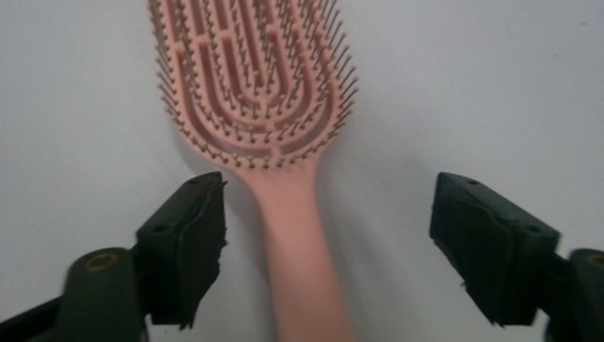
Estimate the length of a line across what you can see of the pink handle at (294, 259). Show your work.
Real span ≈ 2.1 cm
Edge pixels: (267, 265), (329, 253)
Span in pixels = √((329 − 267)² + (265 − 253)²) = 63 px
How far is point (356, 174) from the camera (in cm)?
13.8
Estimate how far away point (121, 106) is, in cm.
12.9
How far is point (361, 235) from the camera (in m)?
0.13
